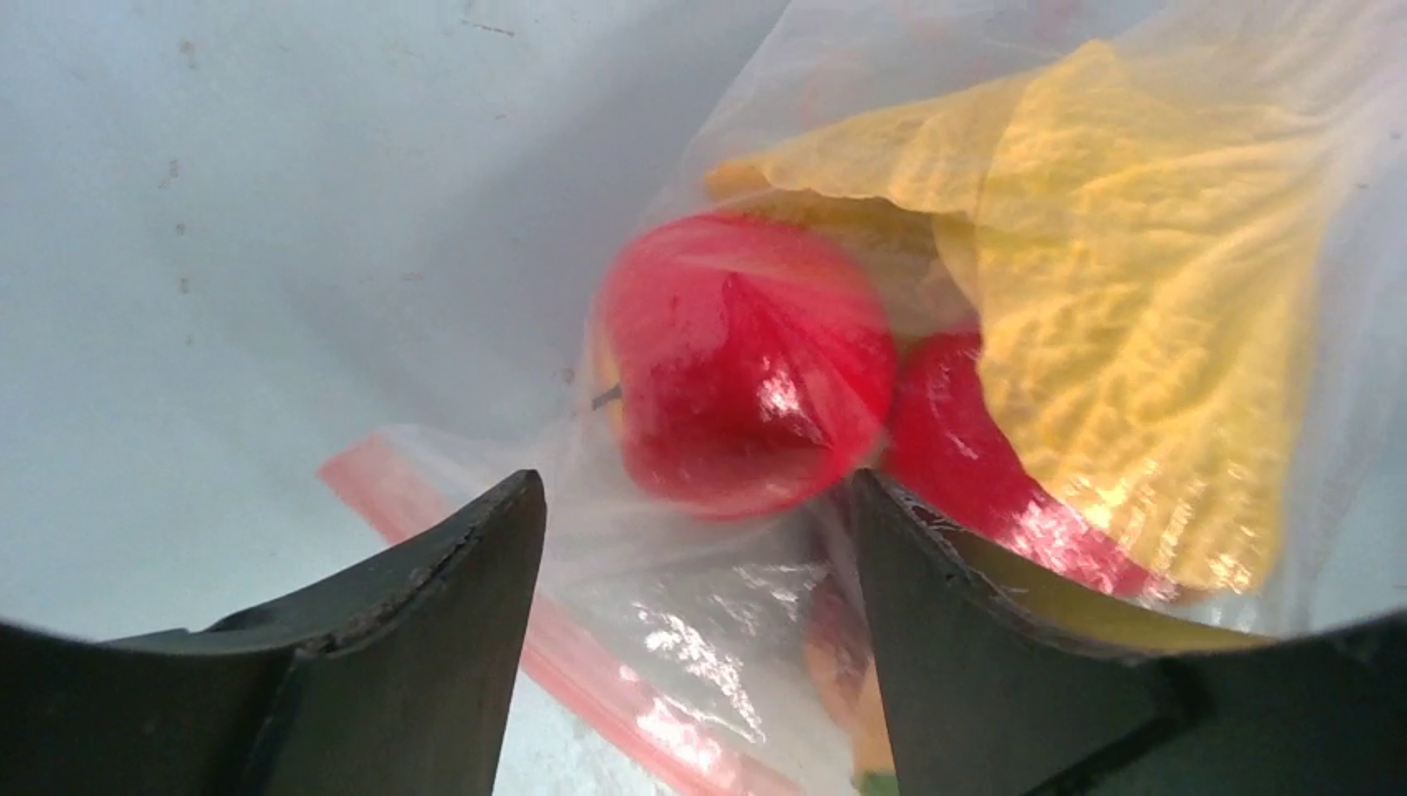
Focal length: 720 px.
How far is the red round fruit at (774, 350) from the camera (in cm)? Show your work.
True size ~ 6.2 cm
Opposite edges: (618, 397), (884, 318)
Size in the image = sqrt((884 - 618)**2 + (397 - 318)**2) = 277 px
Distance = focal length * true size / size in the image = 720 * 6.2 / 277 = 16.1 cm
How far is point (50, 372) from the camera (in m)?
0.183
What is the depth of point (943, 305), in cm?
16.9
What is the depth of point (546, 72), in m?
0.220
